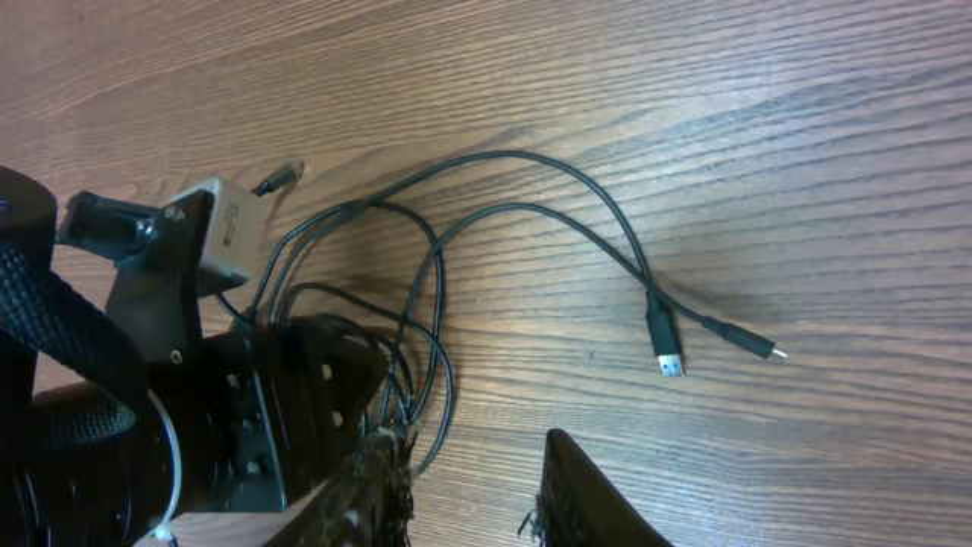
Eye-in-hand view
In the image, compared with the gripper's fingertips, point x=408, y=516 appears lower.
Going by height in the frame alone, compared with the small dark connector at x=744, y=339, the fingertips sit lower.
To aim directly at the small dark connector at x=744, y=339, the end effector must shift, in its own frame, down.
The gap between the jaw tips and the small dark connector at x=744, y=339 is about 21.0 cm.
